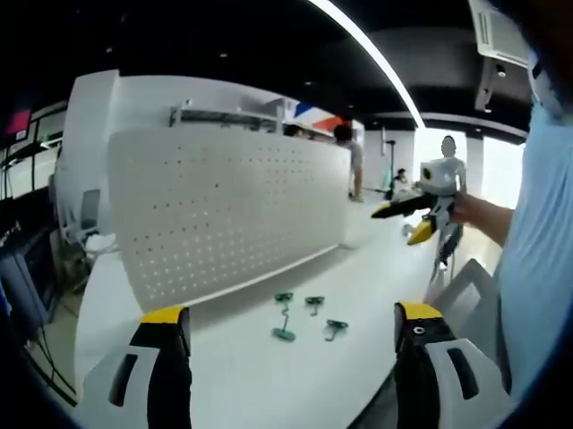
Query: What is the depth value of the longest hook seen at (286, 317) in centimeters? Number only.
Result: 35.5
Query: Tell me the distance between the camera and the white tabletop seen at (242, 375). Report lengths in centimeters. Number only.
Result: 21.2
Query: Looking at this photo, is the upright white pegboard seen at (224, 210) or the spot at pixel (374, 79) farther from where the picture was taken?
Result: spot at pixel (374, 79)
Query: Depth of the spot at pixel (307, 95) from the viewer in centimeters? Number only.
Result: 334.8
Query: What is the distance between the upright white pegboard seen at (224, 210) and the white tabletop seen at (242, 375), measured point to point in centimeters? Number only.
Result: 31.6
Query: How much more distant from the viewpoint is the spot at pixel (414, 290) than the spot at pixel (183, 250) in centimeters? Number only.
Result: 8.3
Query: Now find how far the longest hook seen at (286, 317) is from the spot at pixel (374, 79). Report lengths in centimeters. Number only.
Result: 400.1
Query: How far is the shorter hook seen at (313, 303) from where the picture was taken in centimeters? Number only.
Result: 40.1
